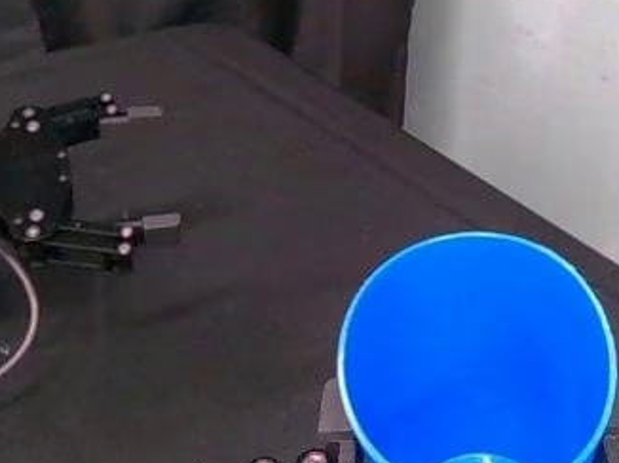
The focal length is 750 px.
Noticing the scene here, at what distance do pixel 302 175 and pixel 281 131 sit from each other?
77mm

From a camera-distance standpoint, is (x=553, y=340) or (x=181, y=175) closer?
(x=553, y=340)

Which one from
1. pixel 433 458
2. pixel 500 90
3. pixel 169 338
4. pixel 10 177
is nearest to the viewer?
pixel 433 458

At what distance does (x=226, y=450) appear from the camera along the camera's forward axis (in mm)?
410

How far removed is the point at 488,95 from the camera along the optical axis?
0.945 metres

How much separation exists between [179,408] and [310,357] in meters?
0.078

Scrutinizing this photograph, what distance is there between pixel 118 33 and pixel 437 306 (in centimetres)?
76.4

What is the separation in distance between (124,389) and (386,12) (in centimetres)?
56.6

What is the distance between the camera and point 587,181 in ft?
2.774

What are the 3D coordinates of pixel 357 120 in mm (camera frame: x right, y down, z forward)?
(45, -104, 692)

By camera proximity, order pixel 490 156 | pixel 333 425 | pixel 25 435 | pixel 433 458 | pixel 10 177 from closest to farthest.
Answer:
pixel 333 425 → pixel 433 458 → pixel 10 177 → pixel 25 435 → pixel 490 156

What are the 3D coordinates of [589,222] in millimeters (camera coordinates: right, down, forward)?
(337, -9, 867)

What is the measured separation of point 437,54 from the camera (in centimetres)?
100.6

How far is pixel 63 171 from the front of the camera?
405 mm

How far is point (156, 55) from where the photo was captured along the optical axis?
81.6cm

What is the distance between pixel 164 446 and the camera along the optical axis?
0.414 meters

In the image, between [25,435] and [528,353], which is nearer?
[528,353]

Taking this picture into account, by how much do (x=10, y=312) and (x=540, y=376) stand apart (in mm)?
399

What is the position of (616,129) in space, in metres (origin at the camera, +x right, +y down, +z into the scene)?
(0.337, -0.111, 0.781)

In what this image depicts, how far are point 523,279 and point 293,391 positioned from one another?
28.0cm

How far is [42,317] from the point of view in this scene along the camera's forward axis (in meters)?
0.497

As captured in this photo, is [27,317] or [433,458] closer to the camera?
[433,458]

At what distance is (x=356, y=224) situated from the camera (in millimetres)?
563
